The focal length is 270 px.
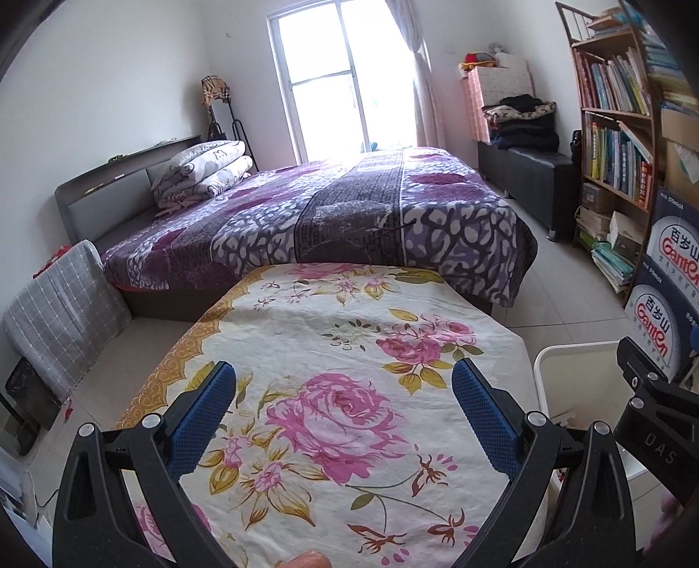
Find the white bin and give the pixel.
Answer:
[572, 385]

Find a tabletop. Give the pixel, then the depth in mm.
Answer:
(280, 332), 442 mm

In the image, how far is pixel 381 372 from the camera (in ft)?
1.12

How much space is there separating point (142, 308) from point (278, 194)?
0.87 metres

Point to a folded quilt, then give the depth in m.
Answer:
[201,173], 1.437 m

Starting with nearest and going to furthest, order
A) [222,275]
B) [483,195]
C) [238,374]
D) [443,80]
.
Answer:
[238,374] < [483,195] < [222,275] < [443,80]

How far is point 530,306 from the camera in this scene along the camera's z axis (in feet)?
2.35

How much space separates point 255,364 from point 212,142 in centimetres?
191.8

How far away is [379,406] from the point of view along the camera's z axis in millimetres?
299

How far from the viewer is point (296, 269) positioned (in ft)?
2.04

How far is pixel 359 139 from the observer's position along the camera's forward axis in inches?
93.14

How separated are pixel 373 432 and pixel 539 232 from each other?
1370 mm

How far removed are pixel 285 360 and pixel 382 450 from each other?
0.660ft

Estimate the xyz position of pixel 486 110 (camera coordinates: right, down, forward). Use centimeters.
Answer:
(97.2, -121.5, 134.2)

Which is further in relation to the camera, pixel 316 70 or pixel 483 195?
pixel 316 70

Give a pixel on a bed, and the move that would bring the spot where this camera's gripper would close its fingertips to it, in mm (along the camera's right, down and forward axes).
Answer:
(332, 219), offset (-27, -202, 496)

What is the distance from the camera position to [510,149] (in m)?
1.26

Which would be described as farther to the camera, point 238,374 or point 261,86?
point 261,86

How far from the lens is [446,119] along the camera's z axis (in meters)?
1.94

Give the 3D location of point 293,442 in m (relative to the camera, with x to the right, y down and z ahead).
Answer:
(-0.059, 0.179, 0.275)

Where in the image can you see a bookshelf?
(612, 144)

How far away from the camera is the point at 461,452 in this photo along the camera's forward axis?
22.4 centimetres
